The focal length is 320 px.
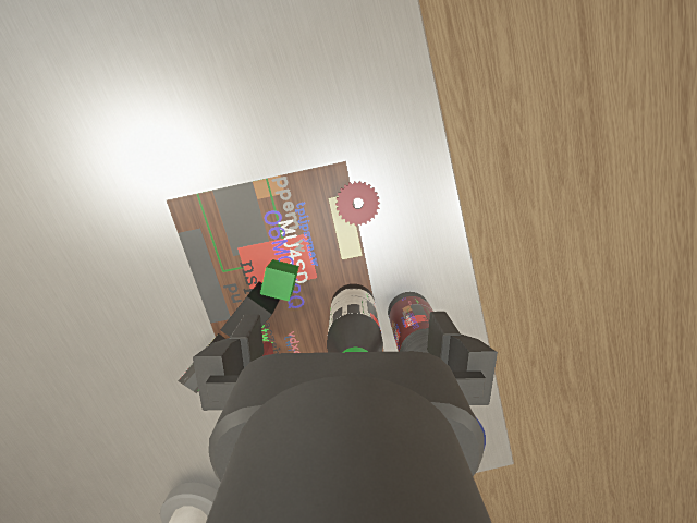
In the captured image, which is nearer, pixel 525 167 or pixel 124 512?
pixel 124 512

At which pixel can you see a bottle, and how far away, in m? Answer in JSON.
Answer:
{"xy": [354, 321], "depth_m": 0.289}

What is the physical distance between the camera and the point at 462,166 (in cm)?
106.9

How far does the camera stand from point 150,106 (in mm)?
327

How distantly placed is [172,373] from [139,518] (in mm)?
273

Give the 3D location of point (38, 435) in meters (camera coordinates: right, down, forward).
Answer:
(-0.433, 0.243, 0.443)

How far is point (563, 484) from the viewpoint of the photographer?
4.798 ft

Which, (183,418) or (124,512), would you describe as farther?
(124,512)

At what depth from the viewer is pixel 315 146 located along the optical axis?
0.338 meters

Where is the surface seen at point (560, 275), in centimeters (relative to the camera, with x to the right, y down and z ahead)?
(78.8, 5.1, 117.8)

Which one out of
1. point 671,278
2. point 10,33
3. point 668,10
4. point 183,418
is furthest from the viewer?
point 671,278

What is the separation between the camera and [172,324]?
1.299ft

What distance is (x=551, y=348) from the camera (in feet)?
4.147

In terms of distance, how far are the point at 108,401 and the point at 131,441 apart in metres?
0.070

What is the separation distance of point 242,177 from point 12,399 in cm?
44.3

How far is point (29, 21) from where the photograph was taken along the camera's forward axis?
30.6 cm

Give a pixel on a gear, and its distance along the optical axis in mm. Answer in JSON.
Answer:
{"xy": [367, 203], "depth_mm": 344}

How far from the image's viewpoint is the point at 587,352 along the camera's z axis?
1.270 meters

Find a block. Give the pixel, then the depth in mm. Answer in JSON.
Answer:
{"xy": [279, 280], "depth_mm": 346}

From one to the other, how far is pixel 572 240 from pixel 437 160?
106.9cm
